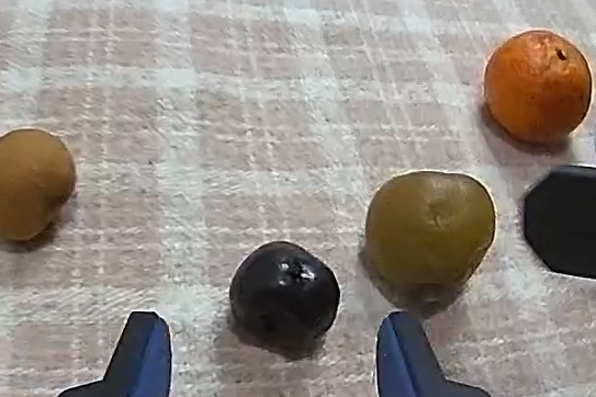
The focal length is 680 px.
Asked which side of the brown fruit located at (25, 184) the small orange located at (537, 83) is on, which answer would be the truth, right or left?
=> Right
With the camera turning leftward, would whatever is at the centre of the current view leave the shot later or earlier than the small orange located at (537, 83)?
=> Later
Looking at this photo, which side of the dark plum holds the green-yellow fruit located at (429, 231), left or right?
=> Right
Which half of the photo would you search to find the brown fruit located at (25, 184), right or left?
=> Left
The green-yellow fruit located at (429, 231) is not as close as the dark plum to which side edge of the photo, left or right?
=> Left
